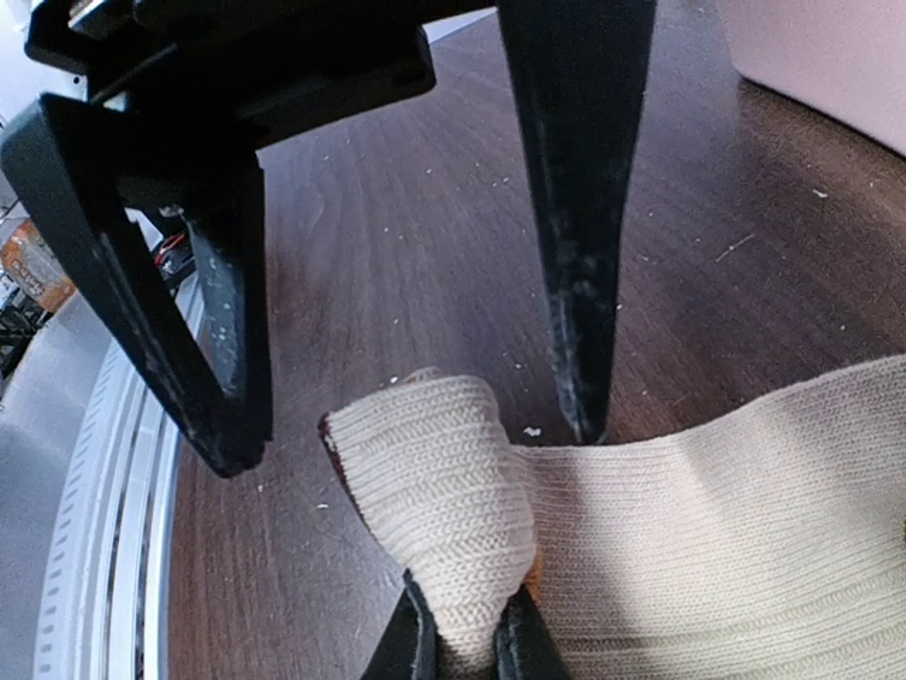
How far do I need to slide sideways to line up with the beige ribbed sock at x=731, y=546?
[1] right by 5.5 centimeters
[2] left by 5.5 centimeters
1

